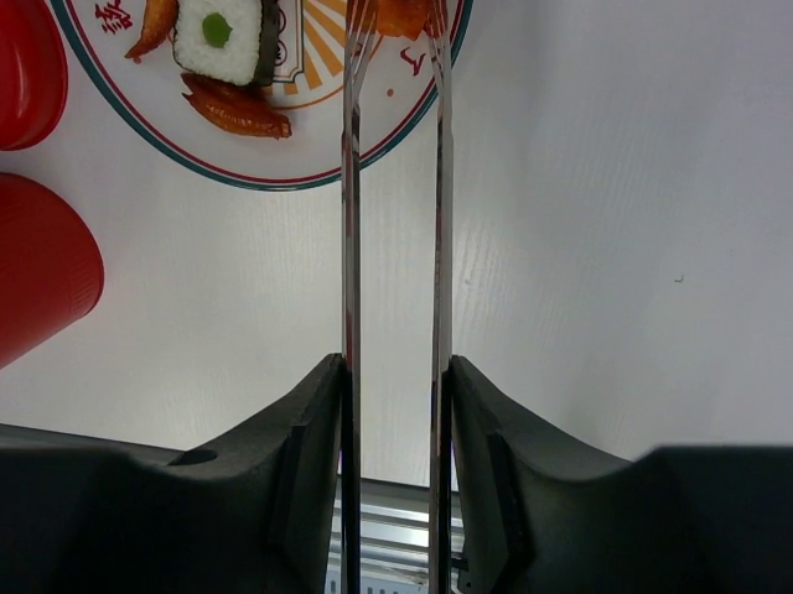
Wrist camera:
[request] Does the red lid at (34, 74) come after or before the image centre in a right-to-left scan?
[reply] after
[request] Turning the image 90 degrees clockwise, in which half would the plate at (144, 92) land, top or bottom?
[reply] top
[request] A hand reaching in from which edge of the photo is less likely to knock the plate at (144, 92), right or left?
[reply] right
